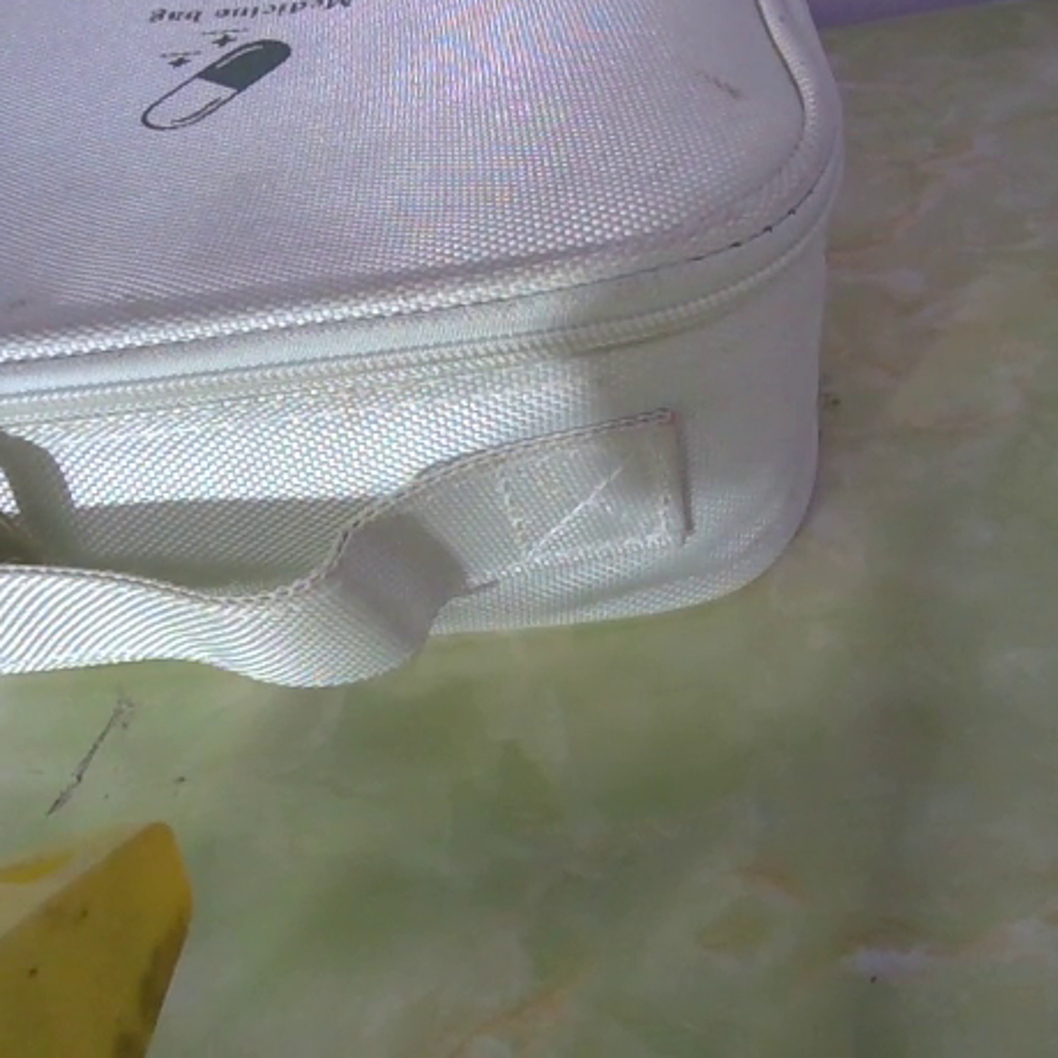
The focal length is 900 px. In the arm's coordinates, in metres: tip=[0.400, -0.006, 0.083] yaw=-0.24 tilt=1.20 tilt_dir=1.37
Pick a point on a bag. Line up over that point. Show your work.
Bag: at (333, 298)
Spot straight below the gripper: (681, 1034)
Gap right in the picture ≈ -0.039 m
Gap up in the picture ≈ 0.076 m
Picture right, in the arm's axes = (cos(yaw), sin(yaw)) = (cos(-0.24), sin(-0.24)) = (0.971, -0.238)
Picture up, in the arm's axes = (-sin(yaw), cos(yaw)) = (0.238, 0.971)
Move = gap right × picture right + gap up × picture up = -0.039 × (0.971, -0.238) + 0.076 × (0.238, 0.971) = (-0.020, 0.083) m
Goal = tip + move = (0.400, -0.006) + (-0.020, 0.083) = (0.380, 0.077) m
Distance to move = √((-0.020)² + 0.083²) = 0.085 m
Already lined up (within 0.02 m)? 0.085 ≥ 0.02, so no
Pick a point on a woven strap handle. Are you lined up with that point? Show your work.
Woven strap handle: at (307, 609)
Spot straight below the gripper: (681, 1034)
Gap right in the picture ≈ -0.053 m
Gap up in the picture ≈ 0.051 m
Picture right, in the arm's axes = (cos(yaw), sin(yaw)) = (cos(-0.24), sin(-0.24)) = (0.971, -0.238)
Picture up, in the arm's axes = (-sin(yaw), cos(yaw)) = (0.238, 0.971)
Move = gap right × picture right + gap up × picture up = -0.053 × (0.971, -0.238) + 0.051 × (0.238, 0.971) = (-0.039, 0.062) m
Goal = tip + move = (0.400, -0.006) + (-0.039, 0.062) = (0.361, 0.056) m
Distance to move = √((-0.039)² + 0.062²) = 0.073 m
Lined up (within 0.02 m)? 0.073 ≥ 0.02, so no
